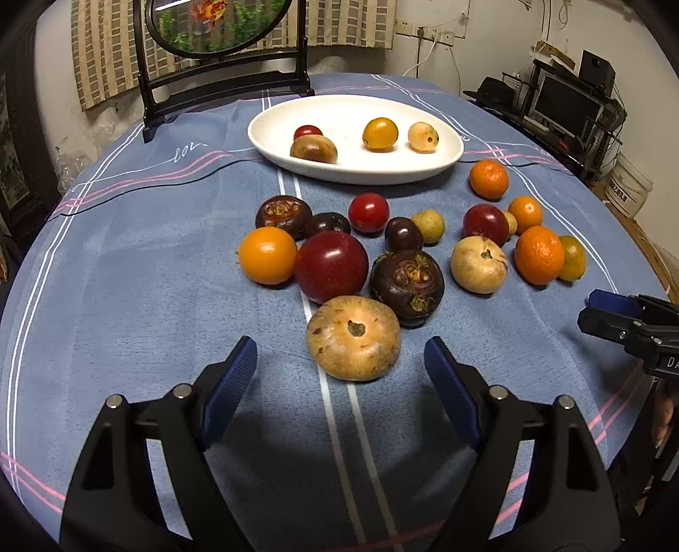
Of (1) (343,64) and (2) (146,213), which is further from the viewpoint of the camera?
(1) (343,64)

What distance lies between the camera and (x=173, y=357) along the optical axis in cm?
12.5

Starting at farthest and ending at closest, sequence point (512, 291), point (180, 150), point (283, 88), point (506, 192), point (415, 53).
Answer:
point (415, 53) > point (283, 88) > point (180, 150) > point (506, 192) > point (512, 291)

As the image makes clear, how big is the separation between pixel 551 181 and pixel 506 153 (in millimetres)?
85

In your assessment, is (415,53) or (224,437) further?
(415,53)

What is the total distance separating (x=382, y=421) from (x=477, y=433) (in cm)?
6.2

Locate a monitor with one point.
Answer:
(569, 106)

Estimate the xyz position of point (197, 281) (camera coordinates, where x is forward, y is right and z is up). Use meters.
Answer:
(0.160, -0.097, -0.009)

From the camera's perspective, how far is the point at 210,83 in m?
0.39

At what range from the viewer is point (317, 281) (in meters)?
0.14

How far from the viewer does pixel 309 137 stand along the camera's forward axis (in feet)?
0.72

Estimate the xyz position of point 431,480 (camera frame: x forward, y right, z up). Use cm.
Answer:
(8.6, 4.3, -9.9)

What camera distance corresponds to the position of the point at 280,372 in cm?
12.7

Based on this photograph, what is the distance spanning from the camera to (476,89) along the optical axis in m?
1.08

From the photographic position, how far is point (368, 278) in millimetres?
166

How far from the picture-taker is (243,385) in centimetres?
9.6

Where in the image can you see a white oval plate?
(441, 159)

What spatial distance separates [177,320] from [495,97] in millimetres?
1465

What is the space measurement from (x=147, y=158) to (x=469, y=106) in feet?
2.16
